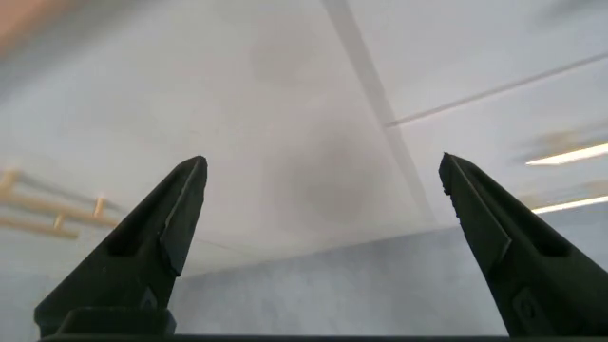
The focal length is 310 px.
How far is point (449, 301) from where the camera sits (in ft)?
2.136

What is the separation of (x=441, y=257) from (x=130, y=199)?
62.5 cm

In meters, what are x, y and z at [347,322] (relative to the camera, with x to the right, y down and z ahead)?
(0.104, 0.363, 0.733)

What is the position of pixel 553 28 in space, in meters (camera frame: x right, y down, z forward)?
(0.168, -0.095, 0.207)

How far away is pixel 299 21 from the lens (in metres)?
0.182

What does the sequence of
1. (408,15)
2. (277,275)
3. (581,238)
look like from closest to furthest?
(408,15), (581,238), (277,275)

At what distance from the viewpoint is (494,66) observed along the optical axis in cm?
23.4

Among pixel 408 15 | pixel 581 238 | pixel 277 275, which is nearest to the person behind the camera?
pixel 408 15

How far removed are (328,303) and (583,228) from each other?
554 mm

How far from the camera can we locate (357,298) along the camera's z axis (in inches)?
29.22

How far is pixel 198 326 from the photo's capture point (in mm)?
918

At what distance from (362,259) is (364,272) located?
29mm

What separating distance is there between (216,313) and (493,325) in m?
0.708

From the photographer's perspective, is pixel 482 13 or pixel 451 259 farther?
pixel 451 259

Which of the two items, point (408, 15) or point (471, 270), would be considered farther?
point (471, 270)

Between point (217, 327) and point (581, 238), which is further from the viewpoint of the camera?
point (217, 327)

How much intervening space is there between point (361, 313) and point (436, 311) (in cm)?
16.6

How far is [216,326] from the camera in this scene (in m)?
0.894

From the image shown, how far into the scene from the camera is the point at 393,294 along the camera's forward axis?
2.324ft

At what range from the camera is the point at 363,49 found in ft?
0.674

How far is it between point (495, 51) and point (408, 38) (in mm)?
71

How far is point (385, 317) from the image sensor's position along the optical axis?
0.699 meters

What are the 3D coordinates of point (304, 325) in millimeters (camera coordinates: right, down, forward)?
(4, 393, 779)
